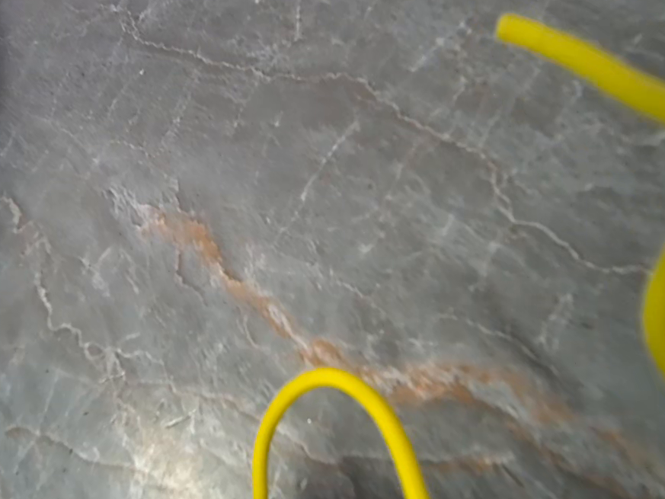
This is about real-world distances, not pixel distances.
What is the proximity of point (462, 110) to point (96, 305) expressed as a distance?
0.333ft

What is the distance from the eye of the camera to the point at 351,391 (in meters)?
0.107

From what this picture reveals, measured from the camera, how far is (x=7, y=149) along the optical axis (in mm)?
154

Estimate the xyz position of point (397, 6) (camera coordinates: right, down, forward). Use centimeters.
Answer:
(1.5, -5.6, 12.9)

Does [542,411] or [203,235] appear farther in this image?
[203,235]

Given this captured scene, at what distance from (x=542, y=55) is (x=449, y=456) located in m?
0.080

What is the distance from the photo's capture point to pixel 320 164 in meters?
0.124

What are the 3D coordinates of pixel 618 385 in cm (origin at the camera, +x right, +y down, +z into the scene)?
(4.8, 2.2, 9.9)

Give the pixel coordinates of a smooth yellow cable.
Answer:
(323, 379)

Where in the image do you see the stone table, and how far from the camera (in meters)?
[145,121], 0.141 meters

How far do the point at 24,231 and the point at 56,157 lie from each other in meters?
0.023

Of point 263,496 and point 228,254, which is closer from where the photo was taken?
point 263,496

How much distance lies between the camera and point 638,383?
3.87 inches

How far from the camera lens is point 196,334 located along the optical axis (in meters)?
0.121

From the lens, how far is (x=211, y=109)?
13.6cm

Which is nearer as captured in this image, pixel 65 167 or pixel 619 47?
pixel 619 47

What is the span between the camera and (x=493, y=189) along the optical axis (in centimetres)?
11.2

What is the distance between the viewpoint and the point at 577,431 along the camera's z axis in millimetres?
98

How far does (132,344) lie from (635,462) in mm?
106
